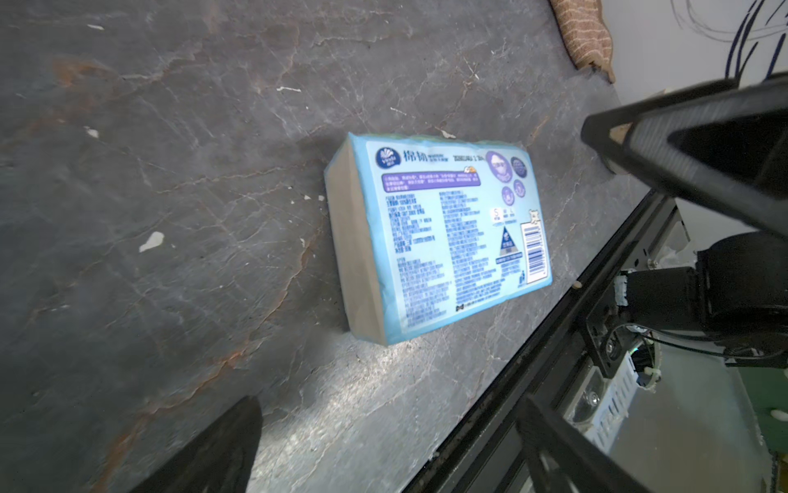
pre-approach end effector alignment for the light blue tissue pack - right: 0.030 metres, up: 0.021 metres
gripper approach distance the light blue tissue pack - 0.066 metres
